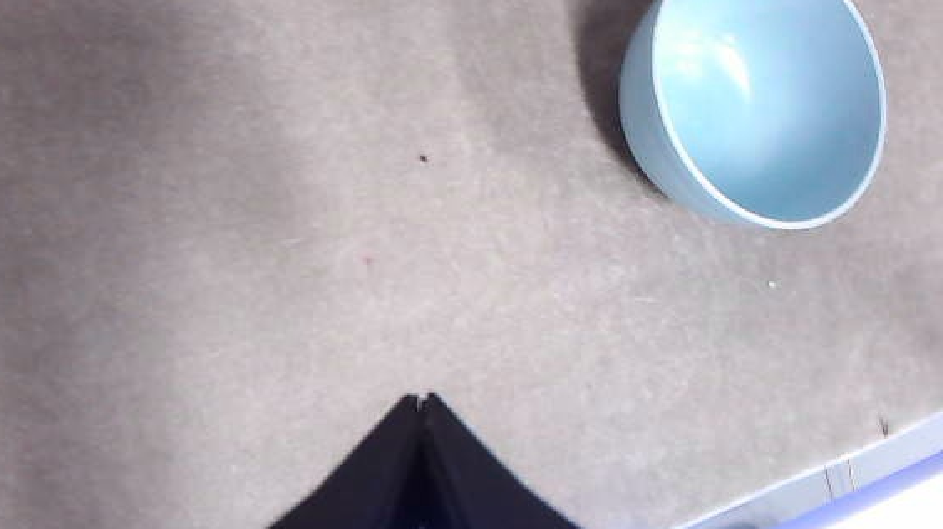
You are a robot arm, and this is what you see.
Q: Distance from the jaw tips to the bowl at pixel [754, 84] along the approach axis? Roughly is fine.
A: Roughly 26 centimeters ahead of the tips.
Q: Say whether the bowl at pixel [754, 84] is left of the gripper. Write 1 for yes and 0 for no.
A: 0
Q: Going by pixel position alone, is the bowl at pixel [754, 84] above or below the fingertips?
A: In the photo, the bowl at pixel [754, 84] is above the fingertips.
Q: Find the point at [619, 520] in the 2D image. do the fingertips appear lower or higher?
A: In the 2D image, the fingertips appear higher than the point at [619, 520].
